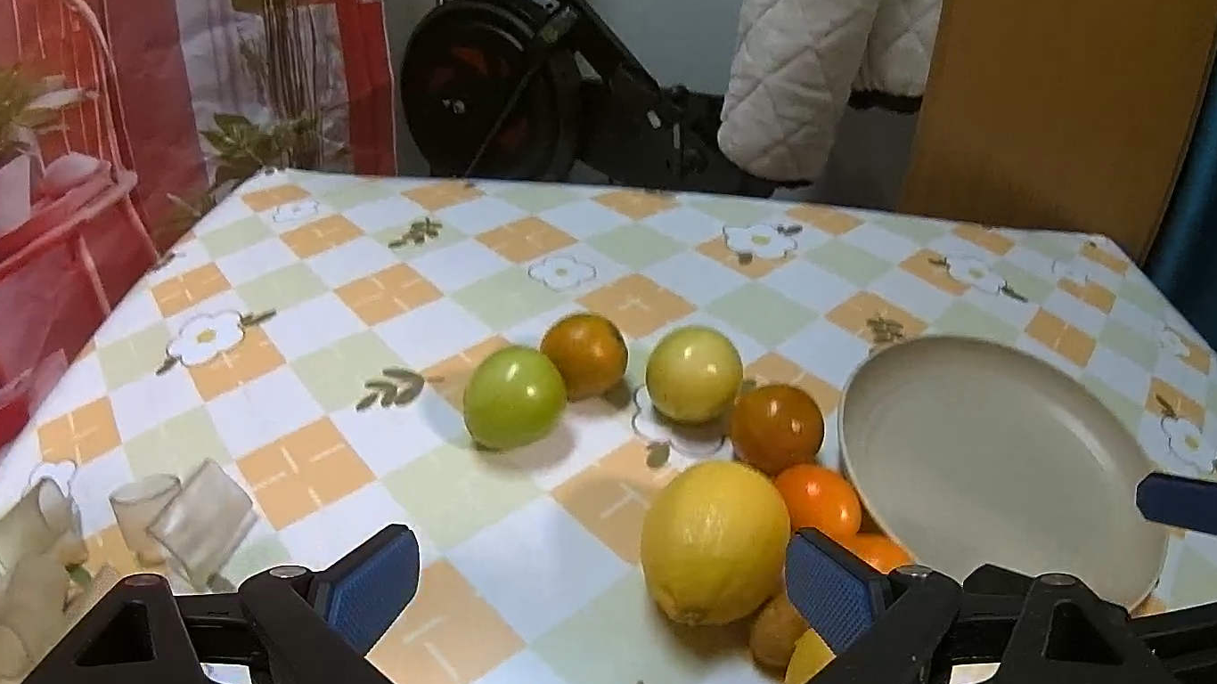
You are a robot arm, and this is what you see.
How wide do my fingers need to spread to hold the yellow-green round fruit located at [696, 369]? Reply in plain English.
The yellow-green round fruit located at [696, 369]: about 0.046 meters.
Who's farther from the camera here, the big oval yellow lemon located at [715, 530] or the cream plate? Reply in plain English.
The cream plate, it's more distant.
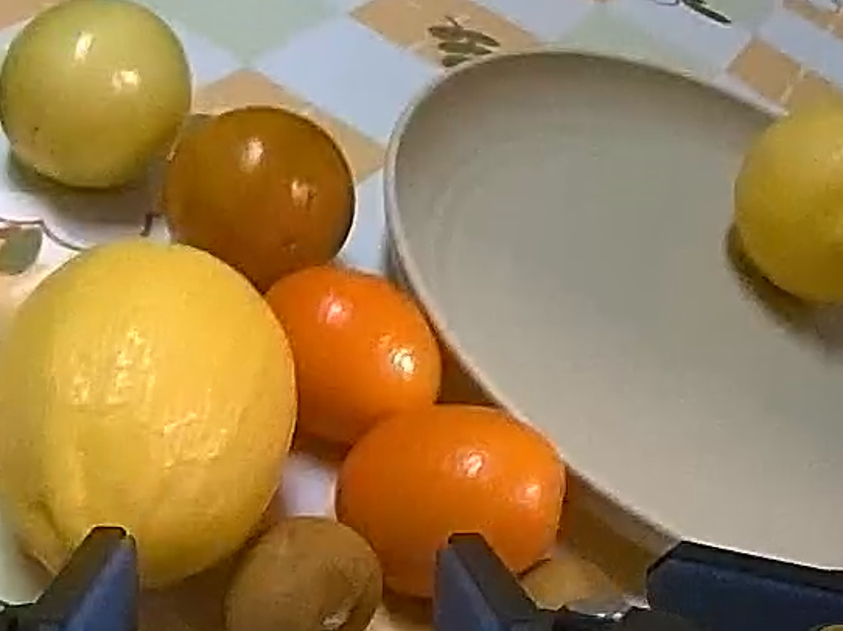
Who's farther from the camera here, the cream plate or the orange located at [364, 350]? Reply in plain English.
The cream plate, it's more distant.
